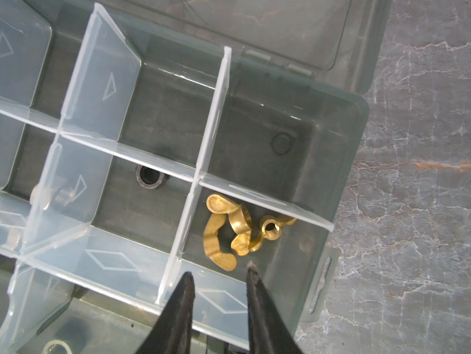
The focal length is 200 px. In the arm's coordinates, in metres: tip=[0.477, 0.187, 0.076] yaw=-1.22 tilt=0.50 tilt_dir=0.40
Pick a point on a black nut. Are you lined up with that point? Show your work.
Black nut: pixel (147, 177)
Where the gripper would land: (223, 249)
Error right in the image ≈ -0.058 m
Error up in the image ≈ 0.049 m
Image right, in the arm's axes = (cos(yaw), sin(yaw)) = (cos(-1.22), sin(-1.22)) = (0.344, -0.939)
Image up, in the arm's axes = (-sin(yaw), cos(yaw)) = (0.939, 0.344)
Move = error right × image right + error up × image up = -0.058 × (0.344, -0.939) + 0.049 × (0.939, 0.344) = (0.026, 0.071) m
New position = tip + move = (0.477, 0.187) + (0.026, 0.071) = (0.503, 0.258) m
Distance to move = √(0.026² + 0.071²) = 0.076 m
Lined up (within 0.02 m)? 0.076 ≥ 0.02, so no
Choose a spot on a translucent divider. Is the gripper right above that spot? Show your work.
Translucent divider: pixel (176, 247)
Where the gripper would land: (223, 249)
Error right in the image ≈ -0.024 m
Error up in the image ≈ 0.016 m
Image right, in the arm's axes = (cos(yaw), sin(yaw)) = (cos(-1.22), sin(-1.22)) = (0.344, -0.939)
Image up, in the arm's axes = (-sin(yaw), cos(yaw)) = (0.939, 0.344)
Move = error right × image right + error up × image up = -0.024 × (0.344, -0.939) + 0.016 × (0.939, 0.344) = (0.007, 0.028) m
New position = tip + move = (0.477, 0.187) + (0.007, 0.028) = (0.484, 0.215) m
Distance to move = √(0.007² + 0.028²) = 0.029 m
Lined up (within 0.02 m)? 0.029 ≥ 0.02, so no
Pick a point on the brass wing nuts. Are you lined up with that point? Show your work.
Brass wing nuts: pixel (240, 222)
Where the gripper would land: (223, 249)
Error right in the image ≈ 0.013 m
Error up in the image ≈ 0.020 m
Image right, in the arm's axes = (cos(yaw), sin(yaw)) = (cos(-1.22), sin(-1.22)) = (0.344, -0.939)
Image up, in the arm's axes = (-sin(yaw), cos(yaw)) = (0.939, 0.344)
Move = error right × image right + error up × image up = 0.013 × (0.344, -0.939) + 0.020 × (0.939, 0.344) = (0.023, -0.005) m
New position = tip + move = (0.477, 0.187) + (0.023, -0.005) = (0.500, 0.182) m
Distance to move = √(0.023² + (-0.005)²) = 0.024 m
Lined up (within 0.02 m)? 0.024 ≥ 0.02, so no
